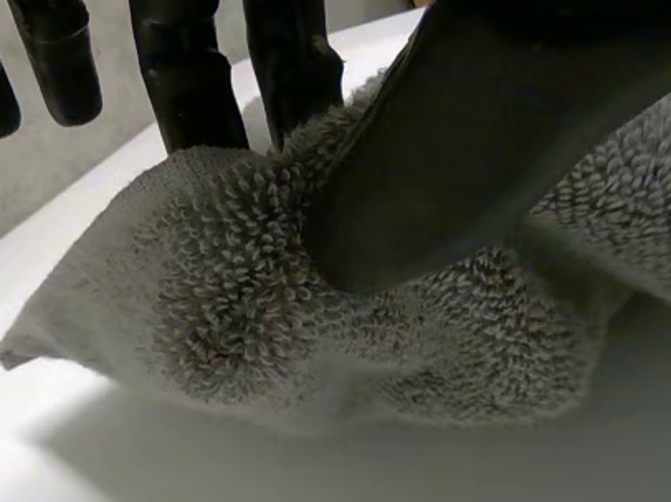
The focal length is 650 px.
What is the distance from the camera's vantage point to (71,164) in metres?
0.766

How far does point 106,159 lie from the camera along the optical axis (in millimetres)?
806

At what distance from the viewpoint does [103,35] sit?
0.808 metres

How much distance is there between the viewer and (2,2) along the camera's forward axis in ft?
2.289

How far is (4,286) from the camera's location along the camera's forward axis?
1.897 ft

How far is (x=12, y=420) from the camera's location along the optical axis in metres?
0.396

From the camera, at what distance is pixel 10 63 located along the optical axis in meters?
0.705
